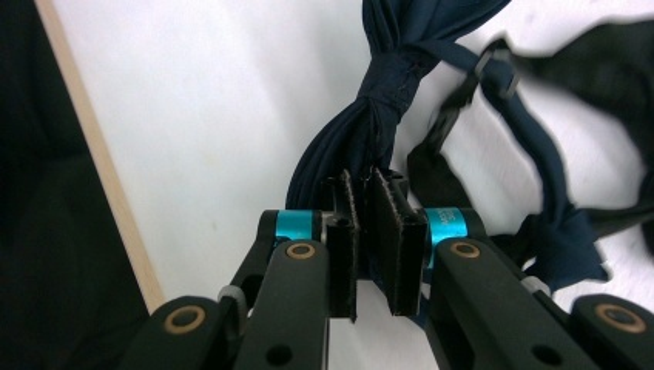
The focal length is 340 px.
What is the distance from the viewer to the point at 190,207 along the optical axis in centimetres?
13.8

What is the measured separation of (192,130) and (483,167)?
12.3 centimetres

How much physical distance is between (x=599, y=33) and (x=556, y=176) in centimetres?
7.8

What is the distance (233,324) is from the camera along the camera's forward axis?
0.062m

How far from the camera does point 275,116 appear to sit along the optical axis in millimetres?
144

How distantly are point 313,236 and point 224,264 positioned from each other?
6.4 centimetres

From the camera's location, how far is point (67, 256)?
0.230m

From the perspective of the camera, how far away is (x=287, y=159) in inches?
5.50

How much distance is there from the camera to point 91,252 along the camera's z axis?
0.231 meters

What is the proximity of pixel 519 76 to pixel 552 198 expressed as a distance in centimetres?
7.0

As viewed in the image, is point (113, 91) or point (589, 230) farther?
point (113, 91)

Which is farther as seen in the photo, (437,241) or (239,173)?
(239,173)

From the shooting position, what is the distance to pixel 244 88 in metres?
0.147

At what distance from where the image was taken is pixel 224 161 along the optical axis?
0.141 m

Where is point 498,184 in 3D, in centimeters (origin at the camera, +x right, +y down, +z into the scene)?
(6.9, 0.0, 13.4)

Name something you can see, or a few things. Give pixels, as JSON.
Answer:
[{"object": "navy bow tie", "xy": [386, 116]}]

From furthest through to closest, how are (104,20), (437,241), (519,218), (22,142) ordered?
(22,142), (104,20), (519,218), (437,241)

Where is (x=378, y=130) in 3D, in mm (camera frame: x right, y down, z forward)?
(17, -18, 110)
